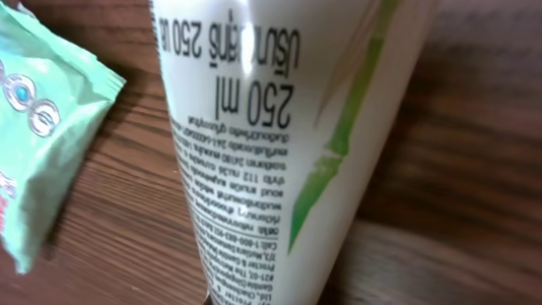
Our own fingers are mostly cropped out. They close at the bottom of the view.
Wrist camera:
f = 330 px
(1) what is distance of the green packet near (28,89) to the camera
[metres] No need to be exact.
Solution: It's 0.13 m away.
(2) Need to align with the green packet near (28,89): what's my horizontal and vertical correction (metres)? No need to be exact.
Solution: Translate 0.09 m to the left and 0.05 m up.
